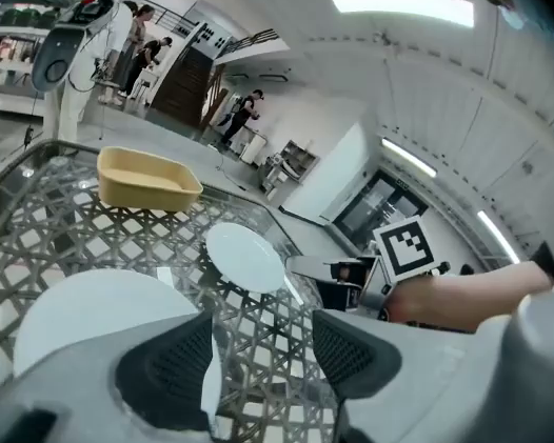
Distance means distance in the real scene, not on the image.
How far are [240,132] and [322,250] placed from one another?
3.608 metres

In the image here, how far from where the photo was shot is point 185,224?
0.247 meters

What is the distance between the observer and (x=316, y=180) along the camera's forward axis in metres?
3.242

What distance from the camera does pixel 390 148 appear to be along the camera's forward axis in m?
3.335

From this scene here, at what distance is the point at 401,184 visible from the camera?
13.321 ft

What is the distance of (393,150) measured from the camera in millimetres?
3294

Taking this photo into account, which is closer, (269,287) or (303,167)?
(269,287)

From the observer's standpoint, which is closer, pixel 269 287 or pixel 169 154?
pixel 269 287

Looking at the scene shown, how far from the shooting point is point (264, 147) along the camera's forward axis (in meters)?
3.888

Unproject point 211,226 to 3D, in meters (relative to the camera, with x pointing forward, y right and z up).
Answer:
(0.292, -0.128, -0.009)

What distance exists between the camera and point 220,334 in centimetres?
14.8

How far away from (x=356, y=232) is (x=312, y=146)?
3032mm

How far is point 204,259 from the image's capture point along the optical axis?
0.721 ft

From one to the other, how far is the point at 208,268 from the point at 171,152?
2781 mm

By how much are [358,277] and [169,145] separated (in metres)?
2.999

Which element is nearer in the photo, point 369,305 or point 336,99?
point 369,305

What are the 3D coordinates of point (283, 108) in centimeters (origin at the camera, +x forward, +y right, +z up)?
(375.4, 21.7, 297.5)
